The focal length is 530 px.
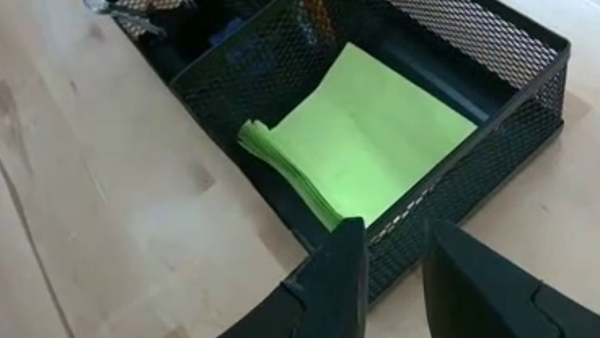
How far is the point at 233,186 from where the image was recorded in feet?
0.778

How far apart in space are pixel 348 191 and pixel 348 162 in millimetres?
14

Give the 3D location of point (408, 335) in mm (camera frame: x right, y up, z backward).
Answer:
(37, -56, -179)

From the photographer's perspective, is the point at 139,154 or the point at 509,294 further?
the point at 139,154

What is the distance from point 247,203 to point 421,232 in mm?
84

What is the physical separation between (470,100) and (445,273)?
138 mm

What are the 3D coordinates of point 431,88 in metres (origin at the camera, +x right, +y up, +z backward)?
(0.056, 0.034, -0.220)

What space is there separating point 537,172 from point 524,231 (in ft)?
0.079

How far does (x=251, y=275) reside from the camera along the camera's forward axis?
8.36 inches

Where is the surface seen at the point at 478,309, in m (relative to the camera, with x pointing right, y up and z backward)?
(0.026, -0.020, -0.074)

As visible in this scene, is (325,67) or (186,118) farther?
(186,118)

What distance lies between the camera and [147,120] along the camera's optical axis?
10.93 inches

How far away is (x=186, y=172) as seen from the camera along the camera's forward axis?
25.1cm

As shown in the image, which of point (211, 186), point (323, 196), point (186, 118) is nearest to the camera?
point (323, 196)

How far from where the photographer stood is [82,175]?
27.5 centimetres

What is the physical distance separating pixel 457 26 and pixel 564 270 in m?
0.100

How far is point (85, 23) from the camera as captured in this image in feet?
1.122

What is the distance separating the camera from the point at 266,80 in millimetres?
229

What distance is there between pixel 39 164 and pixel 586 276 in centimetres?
26.3

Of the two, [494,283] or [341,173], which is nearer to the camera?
[494,283]

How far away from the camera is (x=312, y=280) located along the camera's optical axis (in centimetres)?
7.7

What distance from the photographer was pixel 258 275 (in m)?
0.211

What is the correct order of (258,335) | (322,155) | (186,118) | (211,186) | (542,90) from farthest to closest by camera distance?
1. (186,118)
2. (211,186)
3. (322,155)
4. (542,90)
5. (258,335)
